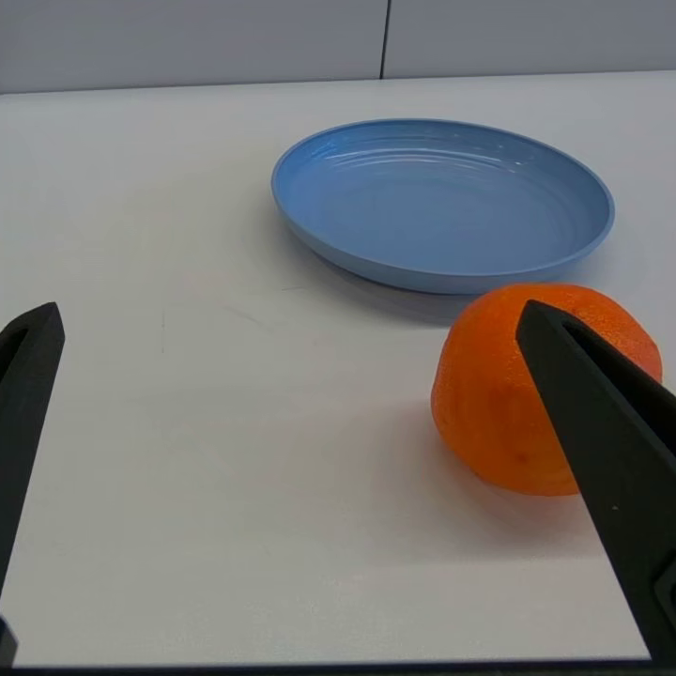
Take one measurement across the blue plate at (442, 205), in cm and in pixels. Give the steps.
Actual size ~ 19.3 cm
Edge pixels: (271, 182), (608, 230)
Size in pixels = sqrt((608 - 271)**2 + (230 - 182)**2) = 340 px
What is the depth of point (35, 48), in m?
0.567
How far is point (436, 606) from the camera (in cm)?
20.4
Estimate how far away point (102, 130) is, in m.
0.515
